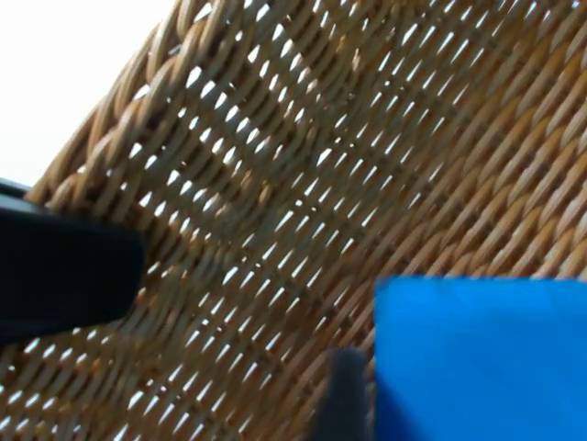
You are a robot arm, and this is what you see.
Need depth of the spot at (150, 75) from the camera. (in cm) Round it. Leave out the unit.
14
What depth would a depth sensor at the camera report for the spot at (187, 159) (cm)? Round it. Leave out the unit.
16
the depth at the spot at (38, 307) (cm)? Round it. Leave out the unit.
12
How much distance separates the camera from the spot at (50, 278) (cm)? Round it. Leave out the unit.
12
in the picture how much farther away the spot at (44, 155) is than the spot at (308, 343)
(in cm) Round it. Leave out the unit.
13
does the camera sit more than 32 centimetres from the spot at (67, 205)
no
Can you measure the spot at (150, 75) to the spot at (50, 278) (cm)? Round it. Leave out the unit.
6
